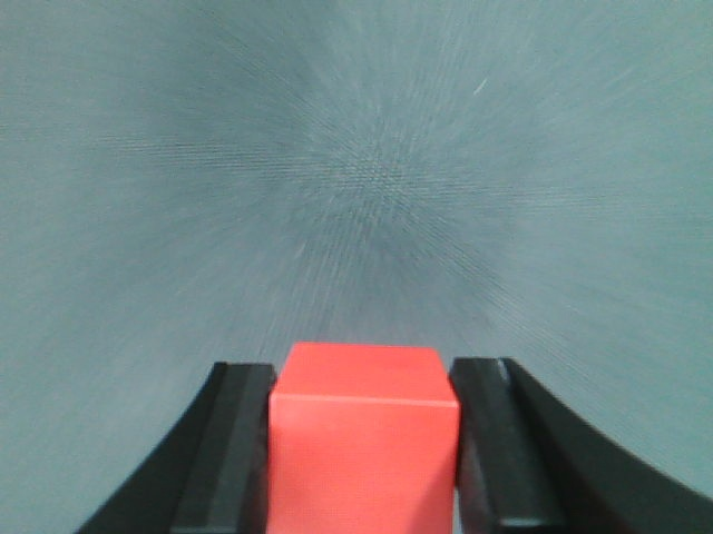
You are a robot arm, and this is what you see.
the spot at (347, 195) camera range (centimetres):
18
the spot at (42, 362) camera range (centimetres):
19
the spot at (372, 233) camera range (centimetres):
18
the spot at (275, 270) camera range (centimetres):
18
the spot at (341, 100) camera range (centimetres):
18
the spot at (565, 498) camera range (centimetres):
8
